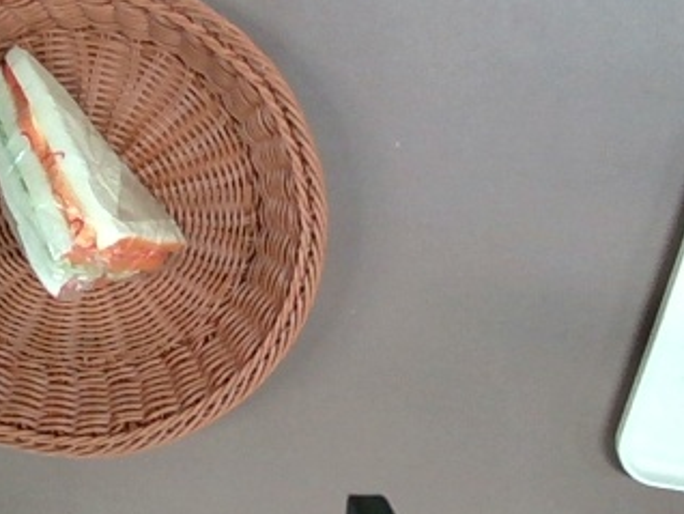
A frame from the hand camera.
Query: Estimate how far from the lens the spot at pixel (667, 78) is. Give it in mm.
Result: 547 mm
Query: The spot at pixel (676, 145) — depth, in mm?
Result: 562 mm
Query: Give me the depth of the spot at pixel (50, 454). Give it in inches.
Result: 20.0 in
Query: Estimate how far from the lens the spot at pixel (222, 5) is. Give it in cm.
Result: 49.1 cm
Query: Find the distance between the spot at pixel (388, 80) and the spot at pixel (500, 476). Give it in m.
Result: 0.289 m
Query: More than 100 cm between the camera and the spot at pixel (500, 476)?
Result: No
